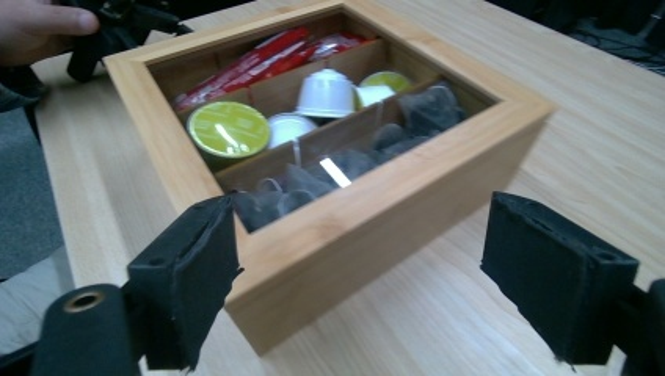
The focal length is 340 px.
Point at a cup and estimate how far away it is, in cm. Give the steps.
Location: (327, 90)
Endpoints: (300, 93), (353, 93)
Span in pixels = 353 - 300 = 53 px
Real span ≈ 4.1 cm
Distance = focal length · real span / span in pixels = 340 · 4.1 / 53 = 26.3 cm
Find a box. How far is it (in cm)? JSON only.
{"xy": [312, 256], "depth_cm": 15.6}
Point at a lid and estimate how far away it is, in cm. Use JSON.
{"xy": [228, 126], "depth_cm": 22.9}
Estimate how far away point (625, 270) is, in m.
0.06
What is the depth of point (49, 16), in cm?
29.2
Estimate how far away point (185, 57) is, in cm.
27.2
